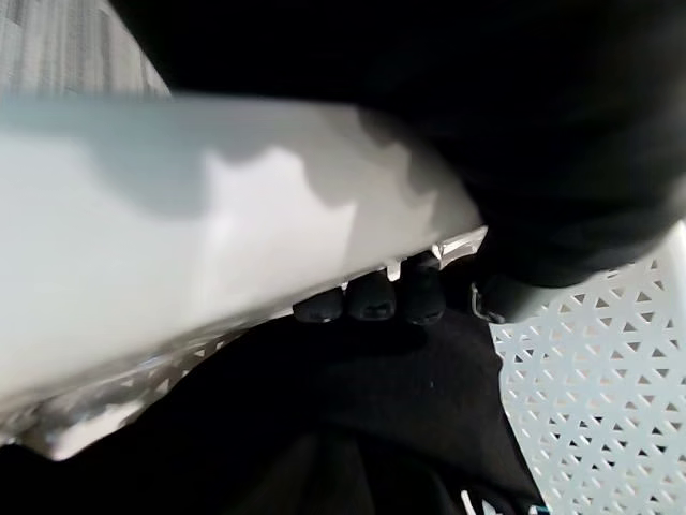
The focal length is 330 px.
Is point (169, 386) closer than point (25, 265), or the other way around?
point (25, 265)

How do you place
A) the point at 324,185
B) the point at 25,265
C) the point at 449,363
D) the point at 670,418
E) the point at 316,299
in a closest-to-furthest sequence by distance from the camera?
1. the point at 25,265
2. the point at 324,185
3. the point at 316,299
4. the point at 449,363
5. the point at 670,418

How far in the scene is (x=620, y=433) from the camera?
0.649 feet

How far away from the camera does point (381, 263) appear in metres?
0.080

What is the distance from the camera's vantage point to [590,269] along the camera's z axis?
0.074m

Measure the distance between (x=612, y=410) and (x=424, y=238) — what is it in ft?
0.651

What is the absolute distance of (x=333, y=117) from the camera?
0.065m

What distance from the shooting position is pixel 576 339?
7.84 inches

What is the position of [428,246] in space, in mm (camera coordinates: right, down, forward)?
(20, -8, 85)

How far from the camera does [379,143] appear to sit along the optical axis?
0.230 ft

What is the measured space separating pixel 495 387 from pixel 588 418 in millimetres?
118

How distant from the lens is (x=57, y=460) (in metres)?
0.095

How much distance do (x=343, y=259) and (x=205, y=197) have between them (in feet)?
0.100

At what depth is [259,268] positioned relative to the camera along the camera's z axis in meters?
0.063

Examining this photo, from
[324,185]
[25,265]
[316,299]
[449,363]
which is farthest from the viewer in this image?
[449,363]

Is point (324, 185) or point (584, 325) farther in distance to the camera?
point (584, 325)

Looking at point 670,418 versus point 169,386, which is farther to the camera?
point 670,418

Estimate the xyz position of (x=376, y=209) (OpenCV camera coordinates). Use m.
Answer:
(0.006, -0.015, 0.072)

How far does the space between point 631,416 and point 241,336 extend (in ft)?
0.723

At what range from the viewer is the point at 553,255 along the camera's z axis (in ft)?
0.241

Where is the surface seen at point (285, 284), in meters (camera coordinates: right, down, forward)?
(-0.013, 0.002, 0.069)

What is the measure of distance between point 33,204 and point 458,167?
0.071 meters

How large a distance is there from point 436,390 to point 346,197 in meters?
0.091
